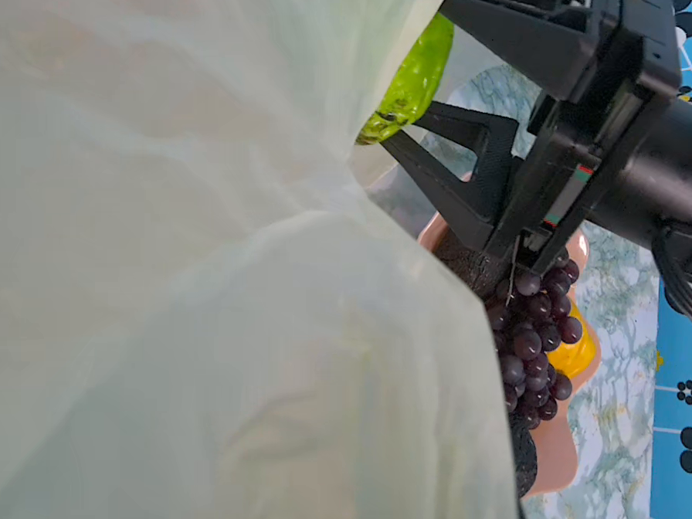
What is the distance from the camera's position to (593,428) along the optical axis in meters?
0.578

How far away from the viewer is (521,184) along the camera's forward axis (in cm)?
17.4

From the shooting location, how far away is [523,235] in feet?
0.637

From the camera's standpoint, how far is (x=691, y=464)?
691 millimetres

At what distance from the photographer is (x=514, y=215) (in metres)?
0.184

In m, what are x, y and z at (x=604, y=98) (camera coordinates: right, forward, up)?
(0.084, 0.151, 0.049)

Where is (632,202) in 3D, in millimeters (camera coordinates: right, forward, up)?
(101, 165, 18)

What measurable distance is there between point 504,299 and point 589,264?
29.0 centimetres

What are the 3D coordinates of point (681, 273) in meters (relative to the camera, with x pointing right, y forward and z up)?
(0.118, 0.165, -0.006)

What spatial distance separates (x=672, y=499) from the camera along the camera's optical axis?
701 millimetres

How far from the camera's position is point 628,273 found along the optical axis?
651 millimetres

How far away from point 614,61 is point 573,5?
0.021m

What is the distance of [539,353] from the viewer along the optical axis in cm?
34.5

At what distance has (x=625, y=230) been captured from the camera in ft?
0.581
